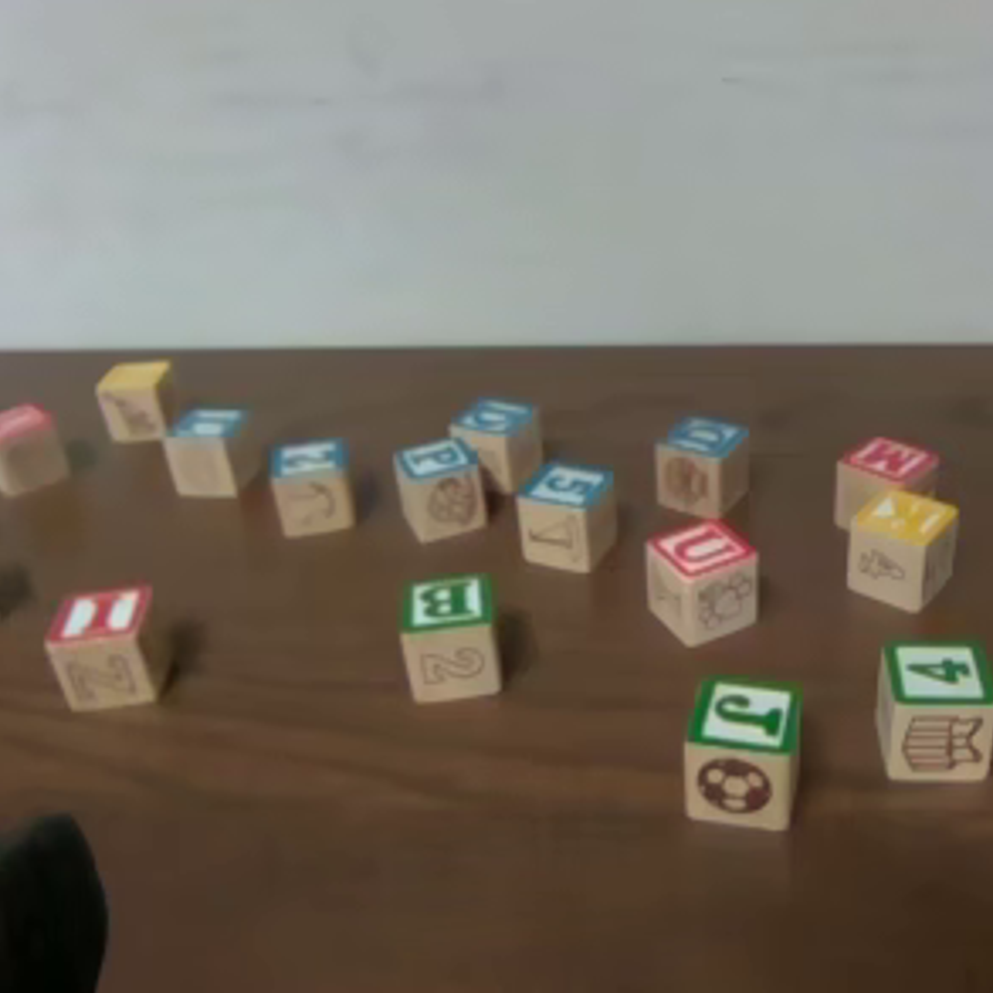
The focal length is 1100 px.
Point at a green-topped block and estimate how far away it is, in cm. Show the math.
Pixel: (937, 710)
Edge pixels: (938, 642), (938, 781)
Size in pixels = 781 − 642 = 139 px
Physical size ≈ 4.1 cm
Depth = focal length × physical size / size in pixels = 1100 × 4.1 / 139 = 32.4 cm
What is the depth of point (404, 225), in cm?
61.0
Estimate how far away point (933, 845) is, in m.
0.310
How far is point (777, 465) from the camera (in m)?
0.501
